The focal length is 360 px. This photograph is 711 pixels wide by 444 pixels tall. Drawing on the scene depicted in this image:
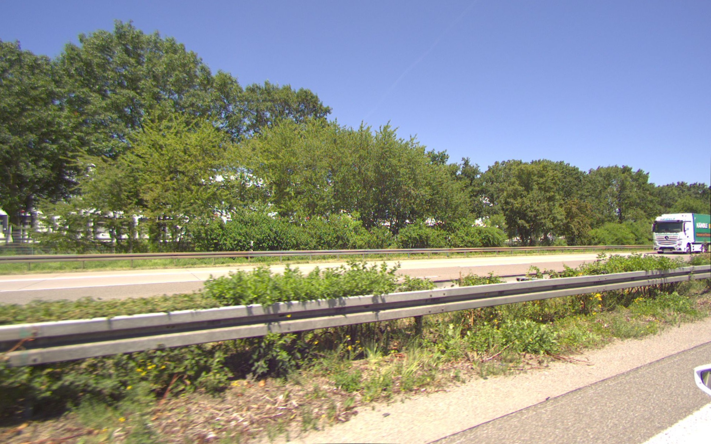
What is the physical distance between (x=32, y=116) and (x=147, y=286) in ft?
85.8

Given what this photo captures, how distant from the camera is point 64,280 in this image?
11.7 meters

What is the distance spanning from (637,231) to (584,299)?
57552mm

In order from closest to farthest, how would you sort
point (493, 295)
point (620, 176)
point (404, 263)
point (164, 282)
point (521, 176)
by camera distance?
point (493, 295)
point (164, 282)
point (404, 263)
point (521, 176)
point (620, 176)

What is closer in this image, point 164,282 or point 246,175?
point 164,282

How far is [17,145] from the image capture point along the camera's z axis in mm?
28752

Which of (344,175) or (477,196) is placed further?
(477,196)

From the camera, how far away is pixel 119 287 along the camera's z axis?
10150 mm

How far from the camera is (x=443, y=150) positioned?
48.3 m

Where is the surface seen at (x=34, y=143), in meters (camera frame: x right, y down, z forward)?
(-28.85, -6.93, 32.46)

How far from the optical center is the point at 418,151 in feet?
114

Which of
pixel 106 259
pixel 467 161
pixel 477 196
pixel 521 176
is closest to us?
pixel 106 259

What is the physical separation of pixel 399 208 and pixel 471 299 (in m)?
28.7

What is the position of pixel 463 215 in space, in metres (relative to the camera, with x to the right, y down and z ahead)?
(10.29, -0.82, 35.67)

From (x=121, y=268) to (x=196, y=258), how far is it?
17.9 ft

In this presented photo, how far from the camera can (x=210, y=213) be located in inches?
1023

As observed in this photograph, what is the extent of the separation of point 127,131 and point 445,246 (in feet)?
85.9

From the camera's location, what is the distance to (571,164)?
61981 mm

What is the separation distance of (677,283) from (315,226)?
837 inches

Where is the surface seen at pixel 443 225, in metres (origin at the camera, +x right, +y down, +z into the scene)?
(8.38, 0.04, 35.99)

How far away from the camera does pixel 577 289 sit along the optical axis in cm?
636

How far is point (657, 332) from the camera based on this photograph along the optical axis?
5336 mm

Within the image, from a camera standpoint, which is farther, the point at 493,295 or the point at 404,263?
the point at 404,263
